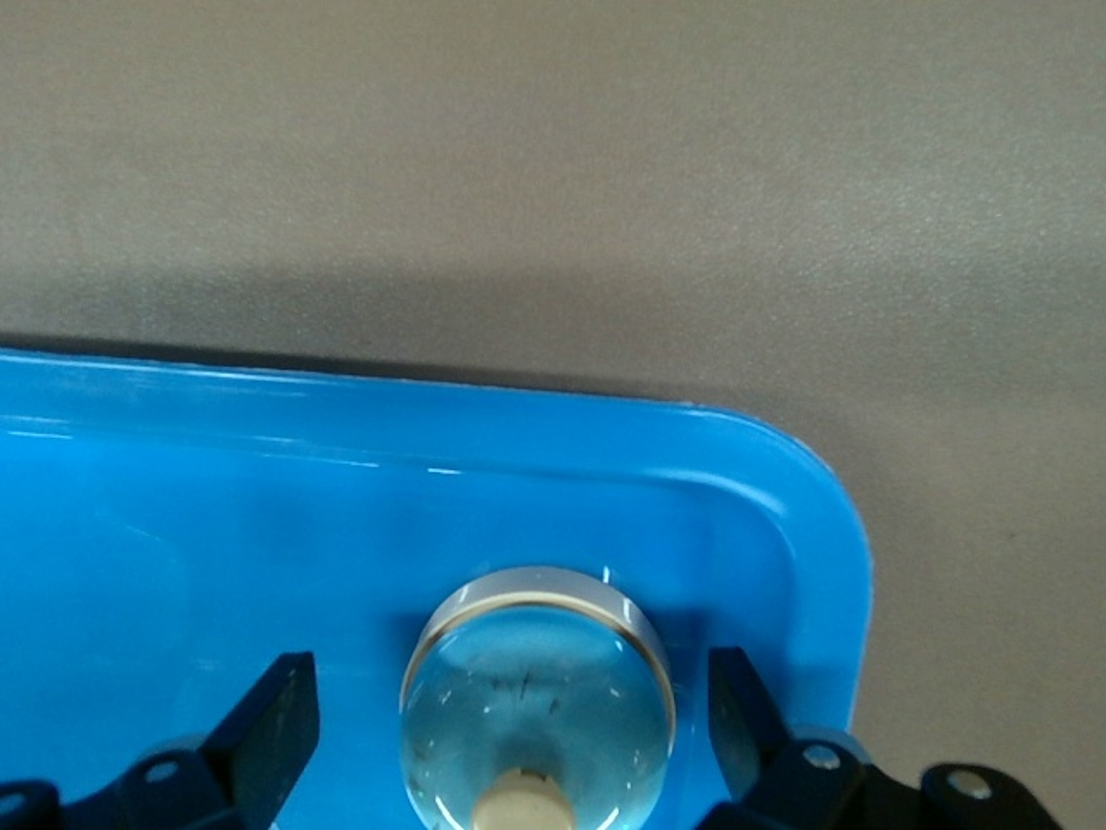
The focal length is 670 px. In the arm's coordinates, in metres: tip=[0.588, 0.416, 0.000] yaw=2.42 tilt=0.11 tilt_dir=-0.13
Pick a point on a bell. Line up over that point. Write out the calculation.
Bell: pixel (534, 701)
Where the gripper would land: (513, 661)
Gap right in the image ≈ 0.010 m
Gap up in the image ≈ 0.011 m, ignoring height (the point only appears below the landing spot because of the viewpoint)
Image right, in the arm's axes = (cos(yaw), sin(yaw)) = (cos(2.42), sin(2.42)) = (-0.751, 0.661)
Image up, in the arm's axes = (-sin(yaw), cos(yaw)) = (-0.661, -0.751)
Move = gap right · image right + gap up · image up = 0.010 · (-0.751, 0.661) + 0.011 · (-0.661, -0.751) = (-0.015, -0.002) m
Target = tip + move = (0.588, 0.416) + (-0.015, -0.002) = (0.573, 0.414) m
Length of the move = √((-0.015)² + (-0.002)²) = 0.015 m
Already lined up (within 0.02 m)? 0.015 < 0.02, so yes
